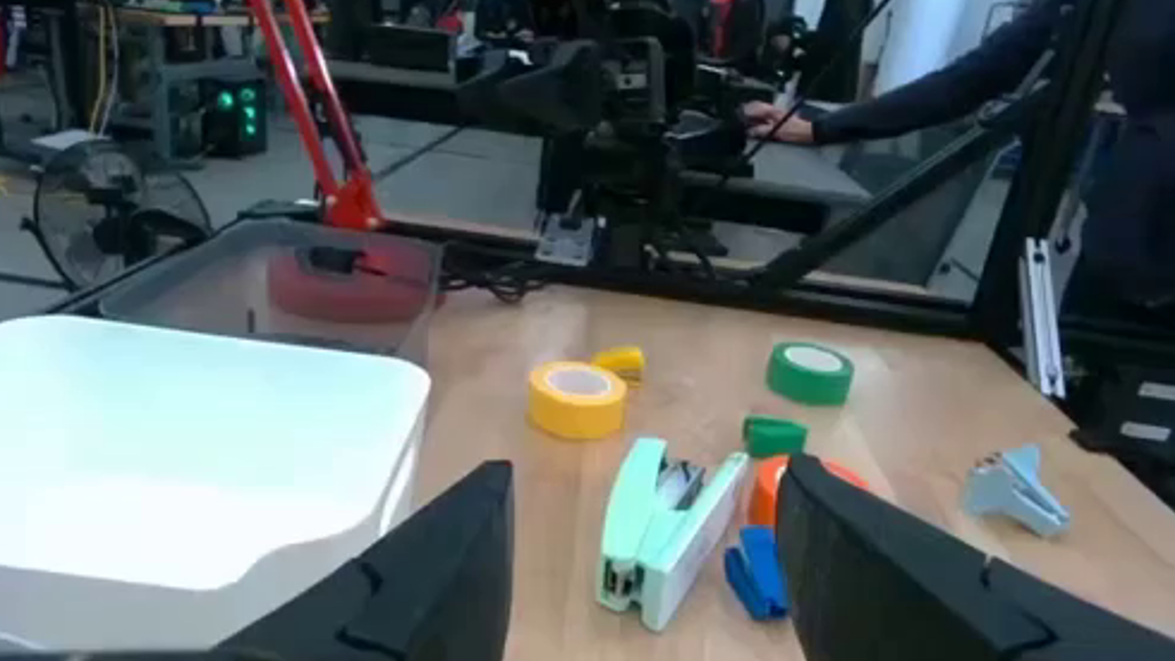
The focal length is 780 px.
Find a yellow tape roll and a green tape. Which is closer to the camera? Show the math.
Yellow tape roll: pixel (575, 391), depth ≈ 50.2 cm
Green tape: pixel (810, 377), depth ≈ 56.0 cm
Comparison: 50.2 < 56.0
Closer to the camera: yellow tape roll
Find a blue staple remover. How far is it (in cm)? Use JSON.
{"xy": [1006, 494], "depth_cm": 44.0}
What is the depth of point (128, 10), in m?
3.888
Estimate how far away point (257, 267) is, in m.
0.540
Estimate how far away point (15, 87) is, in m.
4.585
